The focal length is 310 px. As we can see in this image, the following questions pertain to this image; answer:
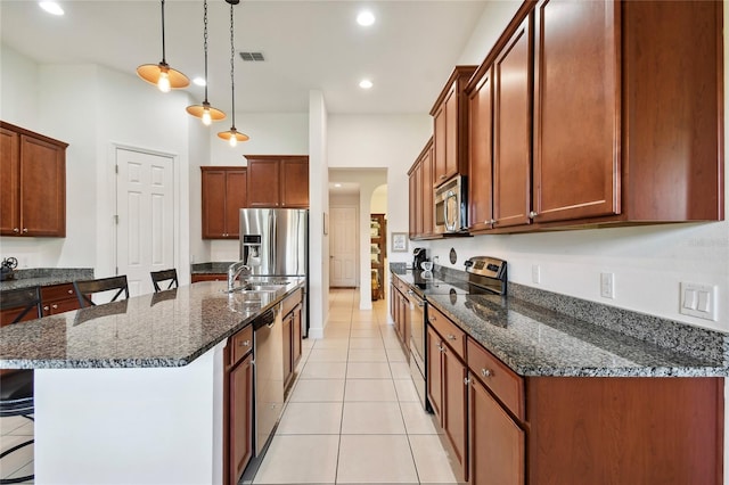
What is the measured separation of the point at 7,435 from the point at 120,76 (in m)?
3.92

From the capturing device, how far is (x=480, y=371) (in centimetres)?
131

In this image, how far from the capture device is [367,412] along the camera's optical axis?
236 centimetres

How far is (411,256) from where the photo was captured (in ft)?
16.6

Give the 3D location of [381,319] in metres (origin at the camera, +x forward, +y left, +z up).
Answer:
(5.30, -0.28, -1.30)

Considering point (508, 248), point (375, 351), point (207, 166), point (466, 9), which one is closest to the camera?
point (508, 248)

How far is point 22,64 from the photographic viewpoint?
355cm

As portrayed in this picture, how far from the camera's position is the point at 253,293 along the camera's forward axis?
7.72 ft

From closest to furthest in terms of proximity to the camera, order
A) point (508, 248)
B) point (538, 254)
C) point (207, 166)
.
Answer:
point (538, 254), point (508, 248), point (207, 166)

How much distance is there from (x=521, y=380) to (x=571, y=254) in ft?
3.03

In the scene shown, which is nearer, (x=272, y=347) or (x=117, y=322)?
(x=117, y=322)

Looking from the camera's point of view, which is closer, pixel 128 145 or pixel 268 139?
pixel 128 145

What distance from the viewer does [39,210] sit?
3.47m

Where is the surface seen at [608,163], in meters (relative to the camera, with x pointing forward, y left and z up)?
(1.00, -0.78, 0.25)

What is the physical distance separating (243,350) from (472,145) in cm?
195

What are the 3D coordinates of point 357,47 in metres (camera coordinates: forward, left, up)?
(3.41, 0.08, 2.13)

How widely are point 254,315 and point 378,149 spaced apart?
3969 mm

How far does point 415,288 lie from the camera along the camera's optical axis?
8.93 ft

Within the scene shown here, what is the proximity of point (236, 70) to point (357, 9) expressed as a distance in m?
1.81

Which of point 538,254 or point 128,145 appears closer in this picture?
point 538,254

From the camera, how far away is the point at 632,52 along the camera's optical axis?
3.14 feet

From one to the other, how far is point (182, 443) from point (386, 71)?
4050 millimetres

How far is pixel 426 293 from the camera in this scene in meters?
2.40
